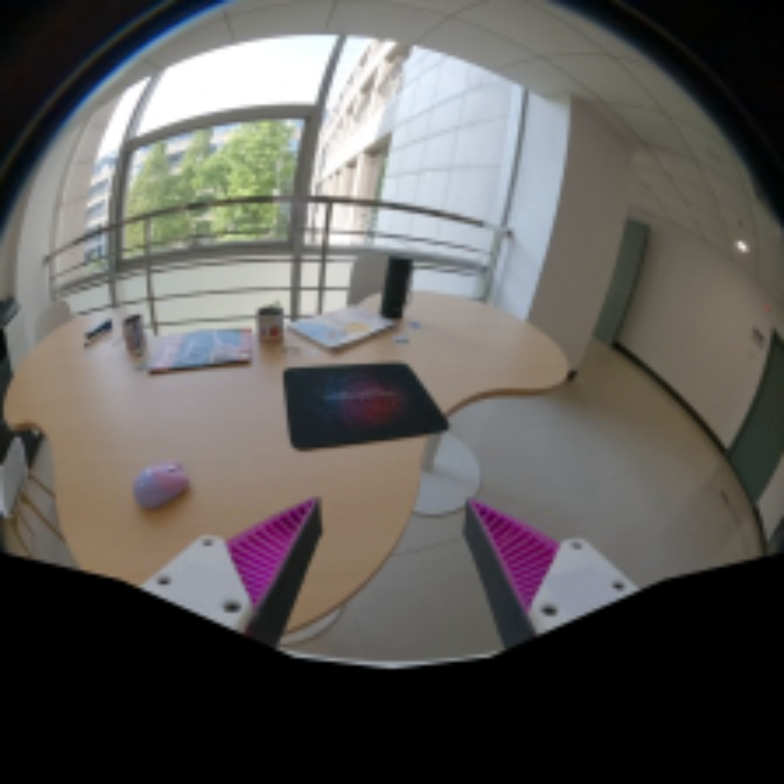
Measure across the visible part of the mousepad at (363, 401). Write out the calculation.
True span ≈ 29.0 cm
Endpoints: (289, 410), (429, 395)
Span in the image = sqrt((429 - 289)^2 + (410 - 395)^2) = 141 px
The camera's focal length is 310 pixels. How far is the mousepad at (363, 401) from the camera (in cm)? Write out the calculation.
Depth = focal length * true span / span in the image = 310 * 29.0 / 141 = 63.8 cm
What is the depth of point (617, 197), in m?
1.602
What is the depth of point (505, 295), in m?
2.222
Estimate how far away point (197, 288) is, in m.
1.726
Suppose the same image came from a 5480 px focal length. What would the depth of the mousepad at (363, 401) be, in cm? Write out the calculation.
Depth = focal length * true span / span in the image = 5480 * 29.0 / 141 = 1127.1 cm
